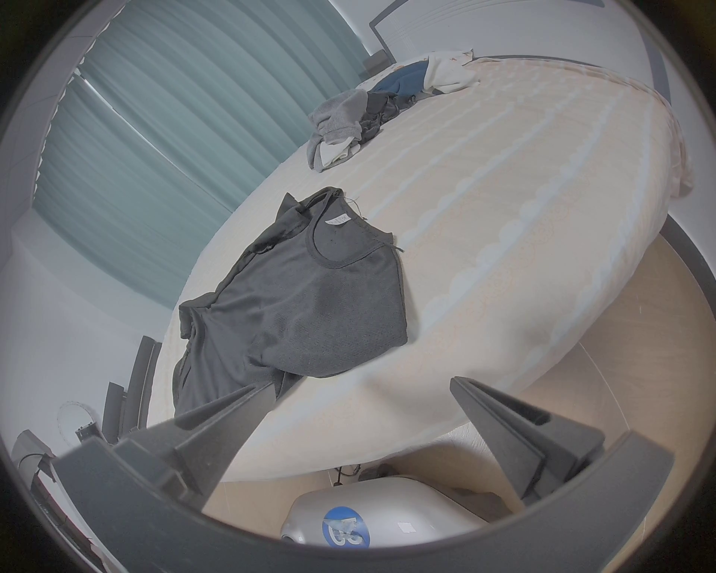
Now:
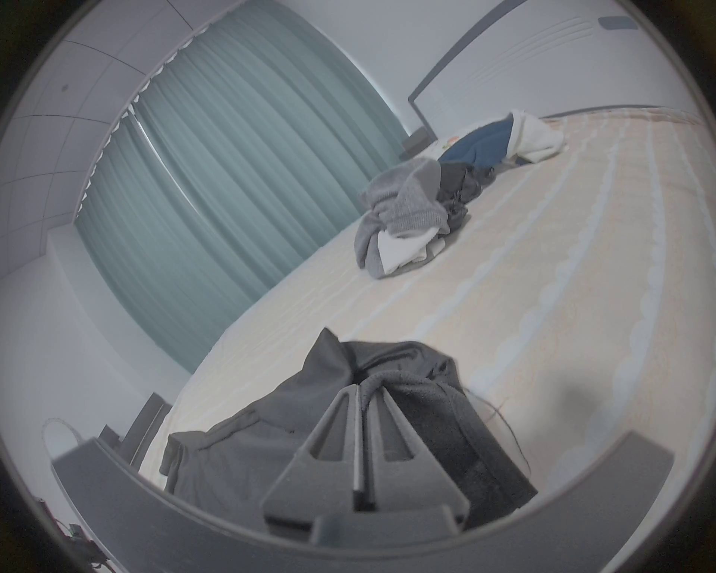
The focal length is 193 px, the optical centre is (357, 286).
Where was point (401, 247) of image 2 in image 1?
[332, 150]
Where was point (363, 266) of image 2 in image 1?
[312, 167]
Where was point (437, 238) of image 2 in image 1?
[355, 144]
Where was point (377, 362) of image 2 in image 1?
[313, 203]
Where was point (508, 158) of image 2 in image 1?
[426, 89]
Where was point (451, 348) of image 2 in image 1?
[344, 189]
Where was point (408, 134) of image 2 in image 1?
[370, 55]
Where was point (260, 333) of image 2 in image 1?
[240, 232]
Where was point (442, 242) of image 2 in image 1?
[358, 146]
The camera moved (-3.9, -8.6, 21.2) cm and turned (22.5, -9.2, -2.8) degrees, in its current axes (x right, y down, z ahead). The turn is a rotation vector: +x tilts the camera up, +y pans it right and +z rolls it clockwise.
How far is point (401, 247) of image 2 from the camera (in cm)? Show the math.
Same point in image 1: (332, 150)
Lens distortion: too large to triangulate
Depth ≈ 26.9 cm
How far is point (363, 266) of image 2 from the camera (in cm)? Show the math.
Same point in image 1: (312, 167)
Lens distortion: too large to triangulate
Depth ≈ 39.6 cm
